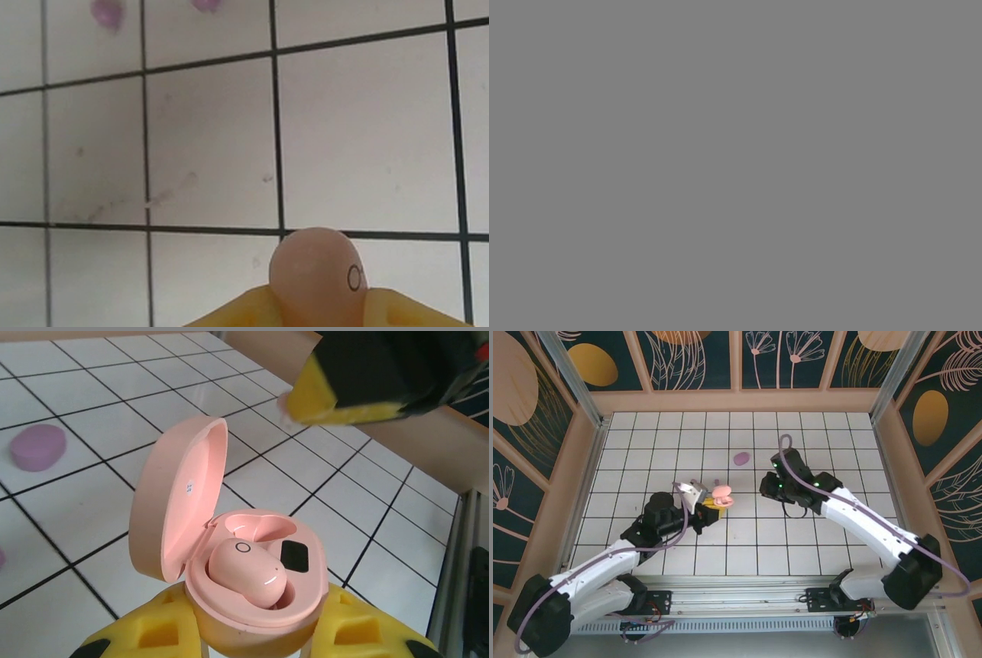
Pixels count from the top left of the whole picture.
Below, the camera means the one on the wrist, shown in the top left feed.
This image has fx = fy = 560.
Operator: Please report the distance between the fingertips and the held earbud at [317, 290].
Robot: Approximately 1.3 cm.
